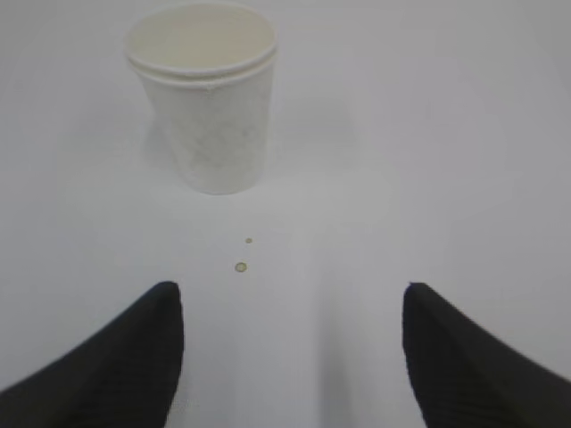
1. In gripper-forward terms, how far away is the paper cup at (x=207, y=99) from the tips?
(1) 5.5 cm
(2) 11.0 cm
(2)
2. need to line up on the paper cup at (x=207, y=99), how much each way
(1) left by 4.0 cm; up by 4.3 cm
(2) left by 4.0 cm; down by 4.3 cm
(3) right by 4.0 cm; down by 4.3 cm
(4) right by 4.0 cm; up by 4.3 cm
(1)
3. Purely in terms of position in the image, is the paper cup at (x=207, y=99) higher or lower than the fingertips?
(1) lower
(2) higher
(2)
